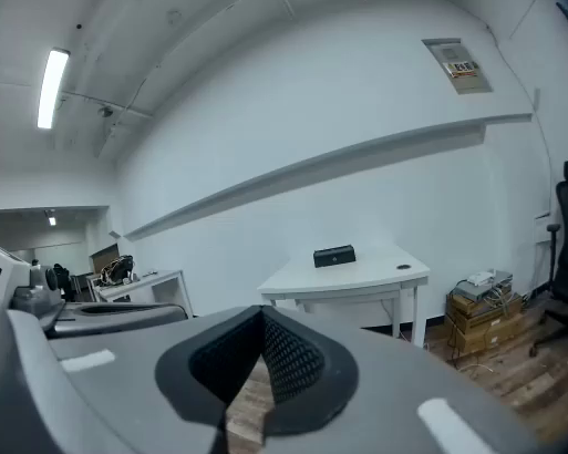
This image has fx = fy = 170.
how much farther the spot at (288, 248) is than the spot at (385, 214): 0.293 metres.
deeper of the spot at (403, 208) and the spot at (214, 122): The spot at (214, 122).
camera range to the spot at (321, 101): 1.106 metres.
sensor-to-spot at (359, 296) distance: 0.743 metres.
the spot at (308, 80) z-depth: 1.113 metres.
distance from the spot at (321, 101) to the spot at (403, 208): 1.026 metres.
